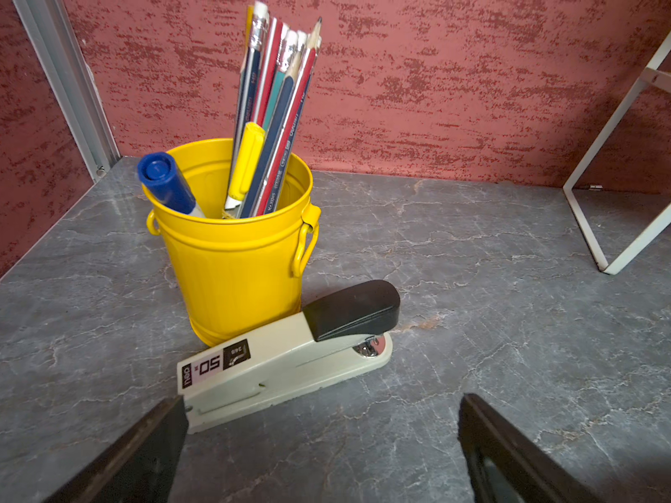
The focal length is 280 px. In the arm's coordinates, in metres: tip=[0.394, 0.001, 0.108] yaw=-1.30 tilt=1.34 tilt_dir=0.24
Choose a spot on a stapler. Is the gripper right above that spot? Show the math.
Stapler: pixel (329, 343)
Spot straight below the gripper: (302, 489)
Error right in the picture ≈ 0.012 m
Error up in the picture ≈ 0.057 m
Picture right, in the arm's axes = (cos(yaw), sin(yaw)) = (cos(-1.30), sin(-1.30)) = (0.267, -0.964)
Picture up, in the arm's axes = (-sin(yaw), cos(yaw)) = (0.964, 0.267)
Move = error right * picture right + error up * picture up = 0.012 * (0.267, -0.964) + 0.057 * (0.964, 0.267) = (0.058, 0.004) m
Target = tip + move = (0.394, 0.001) + (0.058, 0.004) = (0.452, 0.005) m
Distance to move = sqrt(0.058^2 + 0.004^2) = 0.058 m
Lined up (within 0.02 m)? 0.058 >= 0.02, so no
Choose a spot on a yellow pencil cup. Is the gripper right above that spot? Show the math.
Yellow pencil cup: pixel (240, 263)
Spot straight below the gripper: (302, 489)
Error right in the picture ≈ -0.042 m
Error up in the picture ≈ 0.074 m
Picture right, in the arm's axes = (cos(yaw), sin(yaw)) = (cos(-1.30), sin(-1.30)) = (0.267, -0.964)
Picture up, in the arm's axes = (-sin(yaw), cos(yaw)) = (0.964, 0.267)
Move = error right * picture right + error up * picture up = -0.042 * (0.267, -0.964) + 0.074 * (0.964, 0.267) = (0.060, 0.060) m
Target = tip + move = (0.394, 0.001) + (0.060, 0.060) = (0.454, 0.061) m
Distance to move = sqrt(0.060^2 + 0.060^2) = 0.085 m
Lined up (within 0.02 m)? 0.085 >= 0.02, so no
